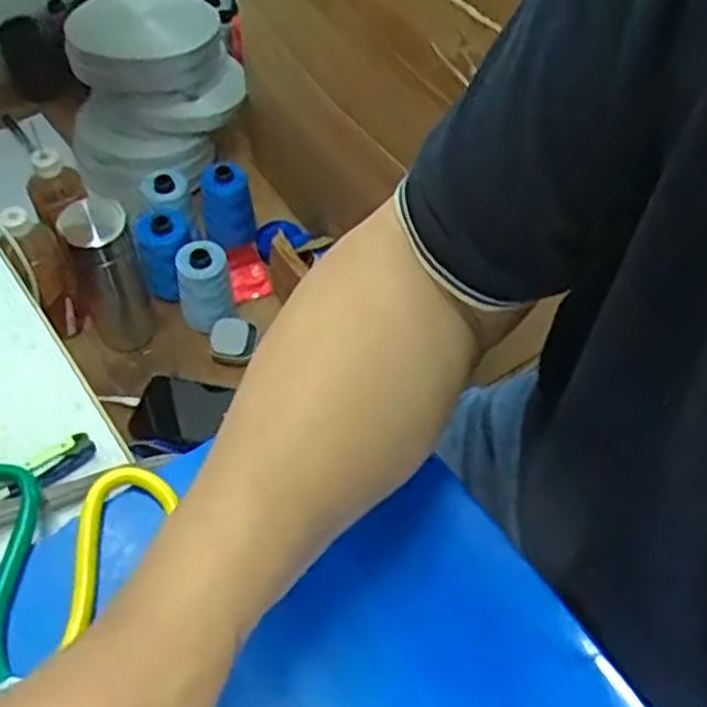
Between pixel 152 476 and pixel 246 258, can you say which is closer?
pixel 152 476

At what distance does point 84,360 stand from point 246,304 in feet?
0.69

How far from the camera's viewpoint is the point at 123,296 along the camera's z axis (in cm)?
92.1

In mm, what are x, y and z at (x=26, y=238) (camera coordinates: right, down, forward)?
(-349, -123, 809)

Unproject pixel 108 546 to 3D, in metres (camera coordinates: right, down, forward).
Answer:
(-0.121, 0.095, 0.373)

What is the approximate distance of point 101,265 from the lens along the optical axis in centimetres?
83.5

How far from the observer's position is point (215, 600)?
22.6cm

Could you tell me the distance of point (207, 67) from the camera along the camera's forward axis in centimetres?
89.3

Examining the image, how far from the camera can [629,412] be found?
299mm

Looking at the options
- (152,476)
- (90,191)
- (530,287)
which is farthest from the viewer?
(90,191)

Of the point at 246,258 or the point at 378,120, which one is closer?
the point at 378,120

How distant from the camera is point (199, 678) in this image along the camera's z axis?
21.4 centimetres

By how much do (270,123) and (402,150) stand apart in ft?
1.05

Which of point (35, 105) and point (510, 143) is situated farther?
point (35, 105)

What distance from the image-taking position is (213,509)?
0.806 ft

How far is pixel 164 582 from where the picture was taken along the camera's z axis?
22.6 cm

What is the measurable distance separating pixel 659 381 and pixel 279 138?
87.0 centimetres

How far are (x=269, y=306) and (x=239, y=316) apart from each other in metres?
0.05

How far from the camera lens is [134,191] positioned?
101.5 cm

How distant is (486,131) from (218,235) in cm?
72.7

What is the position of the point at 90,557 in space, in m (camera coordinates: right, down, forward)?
(-0.128, 0.100, 0.370)

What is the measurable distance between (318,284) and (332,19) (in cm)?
42.6

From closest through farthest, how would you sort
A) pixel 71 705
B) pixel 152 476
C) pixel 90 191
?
pixel 71 705
pixel 152 476
pixel 90 191
